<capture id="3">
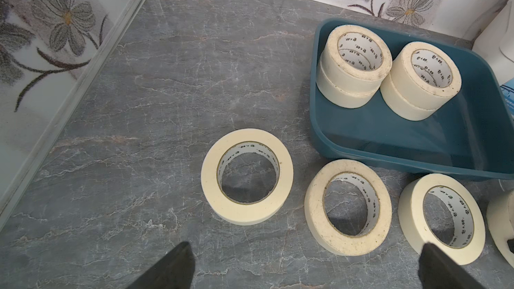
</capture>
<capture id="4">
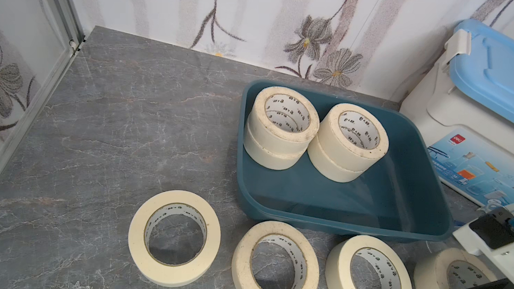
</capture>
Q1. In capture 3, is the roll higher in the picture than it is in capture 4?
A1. yes

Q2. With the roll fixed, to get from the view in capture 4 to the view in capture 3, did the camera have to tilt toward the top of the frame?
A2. no

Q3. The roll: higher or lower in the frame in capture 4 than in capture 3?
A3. lower

